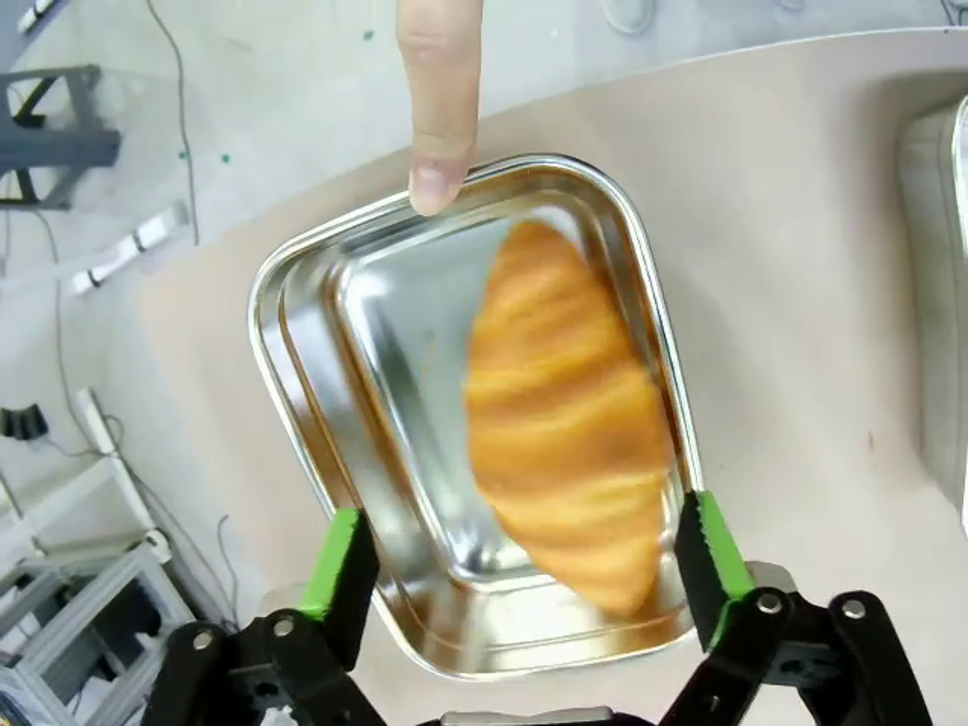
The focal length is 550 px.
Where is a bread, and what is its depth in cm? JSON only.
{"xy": [566, 419], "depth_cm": 16.8}
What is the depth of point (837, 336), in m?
0.190
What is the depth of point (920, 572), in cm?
21.7
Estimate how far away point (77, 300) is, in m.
1.298
